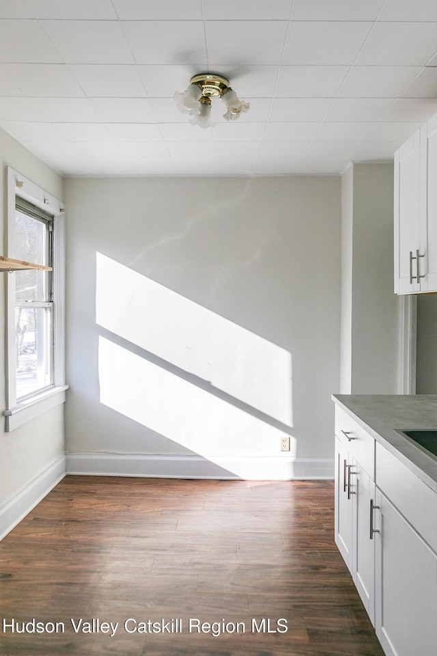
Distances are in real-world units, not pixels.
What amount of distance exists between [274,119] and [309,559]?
7.72 feet

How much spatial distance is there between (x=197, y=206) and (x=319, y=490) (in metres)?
2.31

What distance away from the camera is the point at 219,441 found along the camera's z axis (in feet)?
12.4

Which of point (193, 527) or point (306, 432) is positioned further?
point (306, 432)

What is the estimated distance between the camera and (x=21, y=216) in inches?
128

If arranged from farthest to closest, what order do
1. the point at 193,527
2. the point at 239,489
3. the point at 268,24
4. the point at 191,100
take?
the point at 239,489
the point at 193,527
the point at 191,100
the point at 268,24

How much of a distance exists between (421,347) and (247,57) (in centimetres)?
235

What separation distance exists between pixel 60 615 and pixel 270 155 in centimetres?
285

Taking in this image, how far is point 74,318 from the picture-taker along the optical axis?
12.5 ft

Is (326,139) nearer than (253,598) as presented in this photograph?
No

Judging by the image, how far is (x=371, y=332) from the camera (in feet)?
11.3

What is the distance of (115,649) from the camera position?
1.89 metres

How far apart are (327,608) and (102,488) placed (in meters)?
1.94

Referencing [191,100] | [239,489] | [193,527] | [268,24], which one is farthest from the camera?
[239,489]

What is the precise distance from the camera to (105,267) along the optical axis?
378cm

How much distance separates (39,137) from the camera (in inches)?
116

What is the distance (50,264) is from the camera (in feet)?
12.2

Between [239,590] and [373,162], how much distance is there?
9.23 feet

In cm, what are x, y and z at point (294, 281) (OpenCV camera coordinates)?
(59, -36, 373)

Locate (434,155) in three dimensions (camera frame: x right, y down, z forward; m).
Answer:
(0.94, -0.75, 2.10)

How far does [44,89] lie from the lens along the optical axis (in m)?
2.29

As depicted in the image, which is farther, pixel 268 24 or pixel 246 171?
pixel 246 171

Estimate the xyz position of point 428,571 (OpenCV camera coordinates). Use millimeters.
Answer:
(567, 657, 1309)
